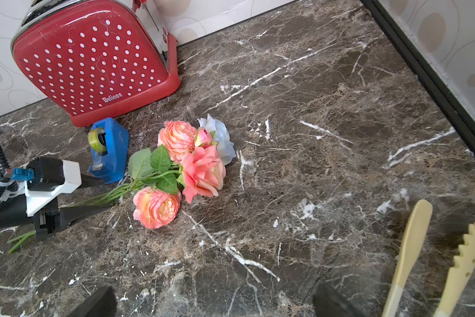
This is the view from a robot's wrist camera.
Moving the red polka-dot toaster near (93, 46) the least distance sideways to touch a side border, which border, left or right, would it touch?
left

Gust hitting the red polka-dot toaster near (93, 46) on its outward-facing side: would it move left or right in the photo?
right

